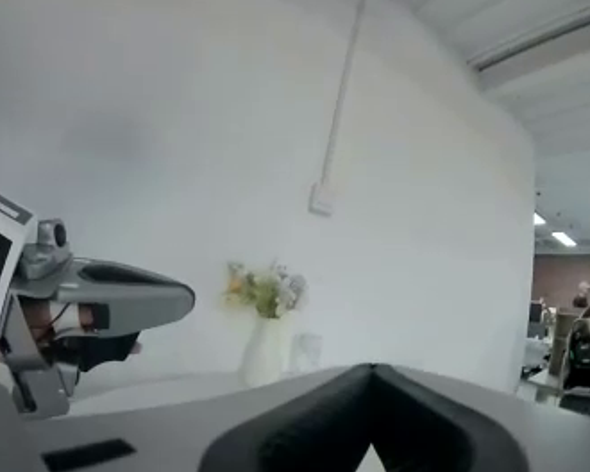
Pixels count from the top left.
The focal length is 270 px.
Query: Would the point at column 403, row 213 be more than 20 in from the camera in this shot? Answer in JSON.
Result: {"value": true}
Query: Would the point at column 480, row 363 be more than 38 in from the camera in this shot? Answer in JSON.
Result: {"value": true}
Query: Would the point at column 399, row 136 be more than 19 in from the camera in this shot? Answer in JSON.
Result: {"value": true}
